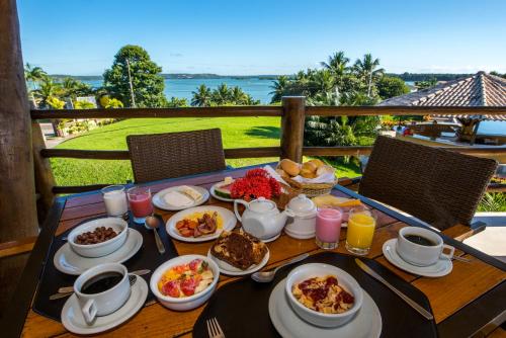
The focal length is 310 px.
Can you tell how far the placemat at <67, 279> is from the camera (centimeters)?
It's roughly 60.7 cm from the lens.

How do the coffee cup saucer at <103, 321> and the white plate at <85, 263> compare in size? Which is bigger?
The white plate is the bigger object.

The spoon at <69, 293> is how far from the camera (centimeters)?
It's about 56.4 cm away.

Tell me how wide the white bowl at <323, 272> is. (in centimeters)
The white bowl at <323, 272>: about 13.6 cm.

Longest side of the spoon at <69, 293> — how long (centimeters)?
It comes to about 16.7 cm.

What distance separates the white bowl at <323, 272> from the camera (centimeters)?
The camera is 57.0 cm from the white bowl at <323, 272>.

